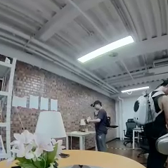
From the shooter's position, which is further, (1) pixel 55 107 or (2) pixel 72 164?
(1) pixel 55 107

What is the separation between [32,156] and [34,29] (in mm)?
2572

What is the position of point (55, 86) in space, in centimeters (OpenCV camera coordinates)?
(-74.6, 4.0, 273.4)

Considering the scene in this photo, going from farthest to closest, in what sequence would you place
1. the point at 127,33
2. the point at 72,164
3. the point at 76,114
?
the point at 76,114 → the point at 127,33 → the point at 72,164

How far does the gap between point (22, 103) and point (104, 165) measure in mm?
1953

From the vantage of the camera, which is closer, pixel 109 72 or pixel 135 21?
pixel 135 21

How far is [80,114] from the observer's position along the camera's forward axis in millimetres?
3255

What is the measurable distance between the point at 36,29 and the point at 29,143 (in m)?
2.521

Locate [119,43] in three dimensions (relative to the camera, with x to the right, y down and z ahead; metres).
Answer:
(0.614, -0.739, 1.881)

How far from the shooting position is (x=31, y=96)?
6.945 ft

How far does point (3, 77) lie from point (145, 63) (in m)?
3.962

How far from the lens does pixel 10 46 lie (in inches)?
80.47

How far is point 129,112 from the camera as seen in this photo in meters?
5.033

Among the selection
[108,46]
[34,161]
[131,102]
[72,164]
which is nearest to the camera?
[34,161]

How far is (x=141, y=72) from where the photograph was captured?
3582 millimetres

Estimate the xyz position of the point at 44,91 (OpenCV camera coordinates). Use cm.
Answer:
(-92.7, 15.8, 242.6)

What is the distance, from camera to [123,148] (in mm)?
3413

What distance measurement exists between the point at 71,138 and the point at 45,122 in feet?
7.664

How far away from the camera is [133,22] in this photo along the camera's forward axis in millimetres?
2053

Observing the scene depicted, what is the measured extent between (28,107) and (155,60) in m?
3.868

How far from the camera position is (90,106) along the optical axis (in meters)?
3.807

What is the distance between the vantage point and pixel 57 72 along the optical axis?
2912mm

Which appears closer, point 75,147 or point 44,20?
point 44,20
